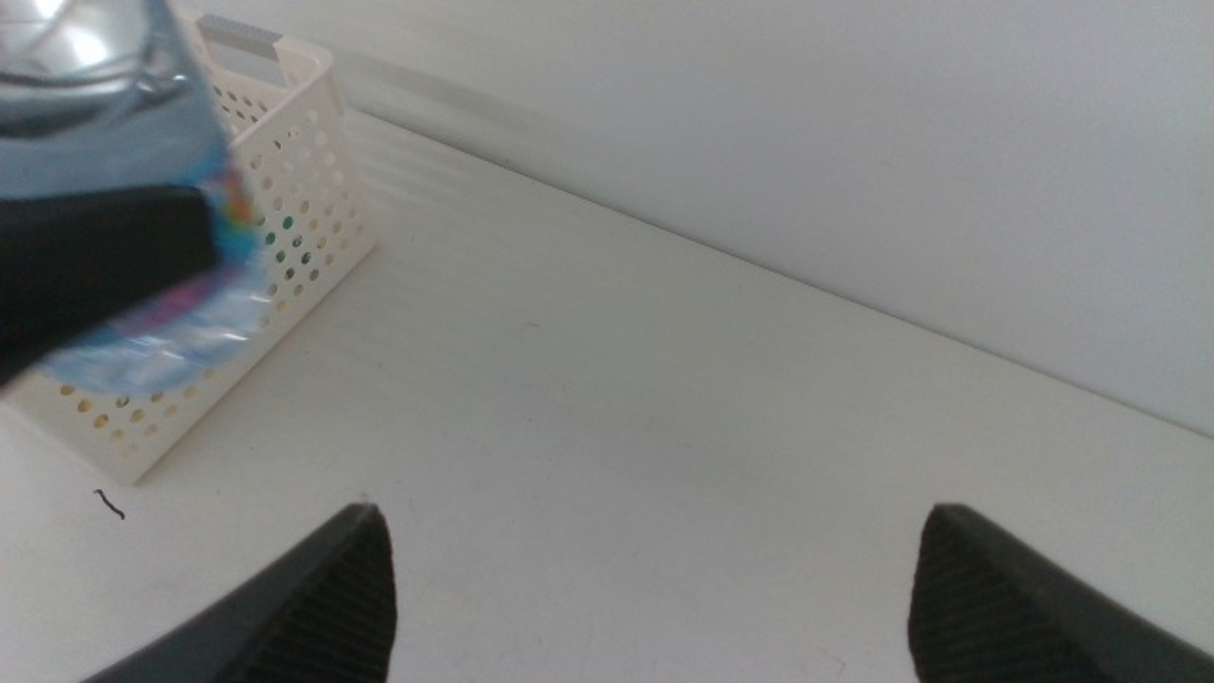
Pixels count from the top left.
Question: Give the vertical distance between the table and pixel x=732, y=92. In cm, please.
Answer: 12.4 centimeters.

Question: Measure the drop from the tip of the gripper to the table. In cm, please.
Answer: 29.4 centimeters.

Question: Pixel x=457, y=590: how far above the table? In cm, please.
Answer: 0.0 centimeters.

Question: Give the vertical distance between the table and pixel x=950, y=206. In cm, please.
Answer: 9.1 centimeters.

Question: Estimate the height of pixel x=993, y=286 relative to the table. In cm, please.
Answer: 4.4 centimeters.

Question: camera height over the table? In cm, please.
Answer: 40.6 centimeters.

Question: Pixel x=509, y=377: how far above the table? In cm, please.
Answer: 0.0 centimeters.

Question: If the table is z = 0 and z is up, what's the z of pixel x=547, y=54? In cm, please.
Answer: 11.4 centimeters.

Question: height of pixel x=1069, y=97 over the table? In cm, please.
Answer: 16.8 centimeters.

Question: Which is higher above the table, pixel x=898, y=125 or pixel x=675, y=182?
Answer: Pixel x=898, y=125.

